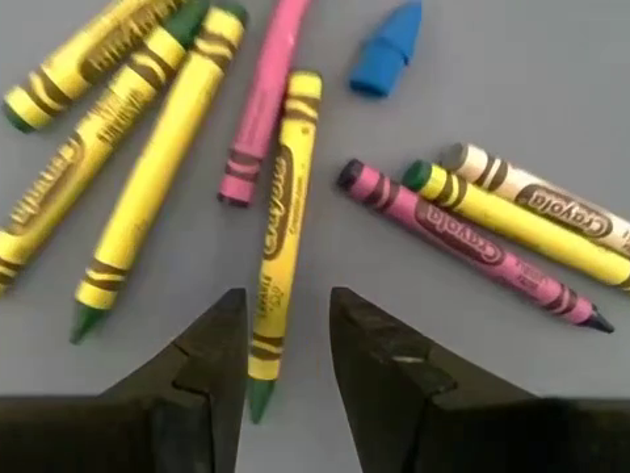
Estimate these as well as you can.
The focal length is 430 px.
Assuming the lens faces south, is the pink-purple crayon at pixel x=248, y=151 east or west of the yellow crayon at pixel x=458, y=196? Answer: east
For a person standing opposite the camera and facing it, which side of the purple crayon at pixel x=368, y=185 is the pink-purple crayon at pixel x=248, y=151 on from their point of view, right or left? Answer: right
